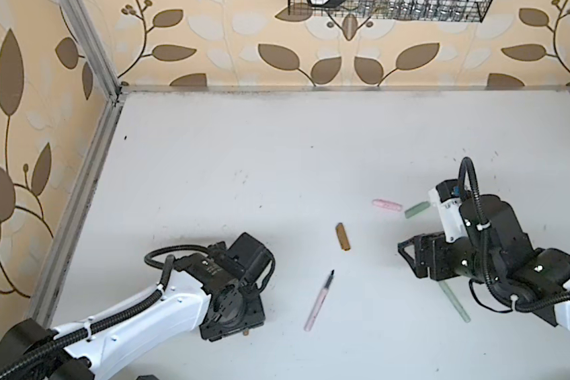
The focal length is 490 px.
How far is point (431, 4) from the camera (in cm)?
88.4
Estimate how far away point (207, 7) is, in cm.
108.2
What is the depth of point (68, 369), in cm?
42.9
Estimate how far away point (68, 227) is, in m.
1.044
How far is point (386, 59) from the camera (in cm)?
119.6
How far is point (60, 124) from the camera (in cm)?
103.8
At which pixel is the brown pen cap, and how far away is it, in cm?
(344, 241), 96.4 cm
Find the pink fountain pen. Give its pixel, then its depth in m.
(318, 305), 0.883 m
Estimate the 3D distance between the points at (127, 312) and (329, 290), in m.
0.466
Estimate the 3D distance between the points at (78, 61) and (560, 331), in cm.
107.0
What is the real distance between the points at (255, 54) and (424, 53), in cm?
40.3
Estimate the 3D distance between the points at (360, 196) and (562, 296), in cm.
50.1
